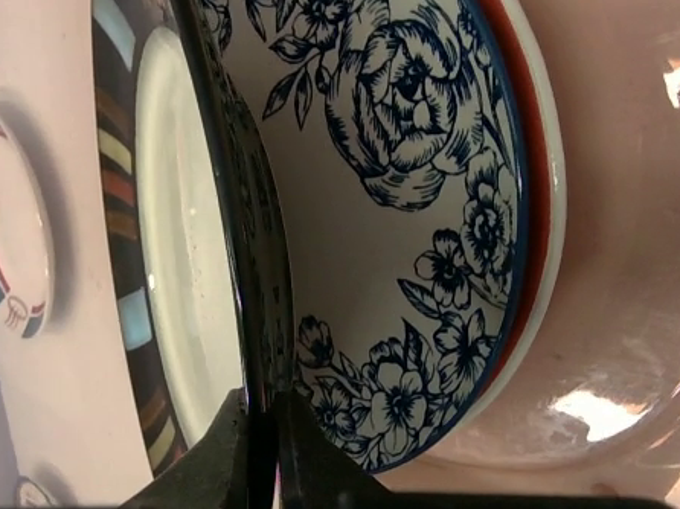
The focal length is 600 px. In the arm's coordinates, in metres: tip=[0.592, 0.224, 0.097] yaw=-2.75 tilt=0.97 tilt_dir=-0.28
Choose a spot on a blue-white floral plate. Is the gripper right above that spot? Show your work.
Blue-white floral plate: pixel (391, 342)
Where the gripper would land: (417, 339)
Gap right in the image ≈ -0.009 m
Gap up in the image ≈ -0.003 m
Image right, in the arm's axes = (cos(yaw), sin(yaw)) = (cos(-2.75), sin(-2.75)) = (-0.924, -0.382)
Image up, in the arm's axes = (-sin(yaw), cos(yaw)) = (0.382, -0.924)
Move = gap right × image right + gap up × image up = -0.009 × (-0.924, -0.382) + (-0.003) × (0.382, -0.924) = (0.007, 0.006) m
Target = tip + move = (0.592, 0.224) + (0.007, 0.006) = (0.599, 0.230) m
Length of the move = √(0.007² + 0.006²) = 0.009 m
Lined up (within 0.02 m)? 0.009 < 0.02, so yes
